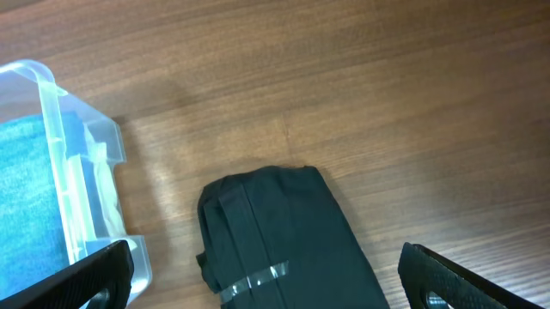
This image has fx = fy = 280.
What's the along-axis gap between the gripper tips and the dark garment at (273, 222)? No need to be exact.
Still 18 centimetres.

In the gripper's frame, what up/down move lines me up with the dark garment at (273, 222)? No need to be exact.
You'd move 13 centimetres down.

